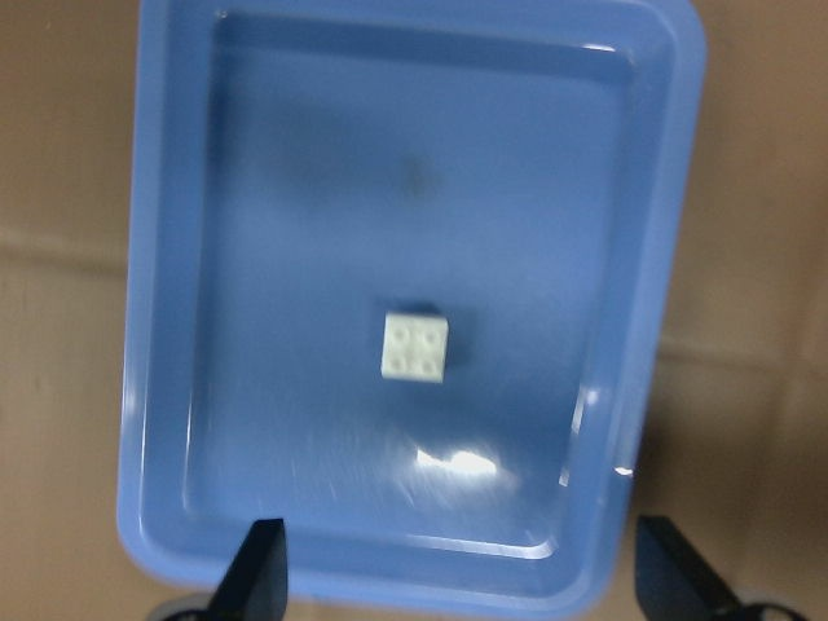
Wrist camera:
From the camera, how far is the white block? [millimetres] Tell me briefly. Estimated at 313 millimetres.
Judging by the image, how wide do you think the white block is? [millimetres] Tell me briefly. I'd say 33 millimetres.
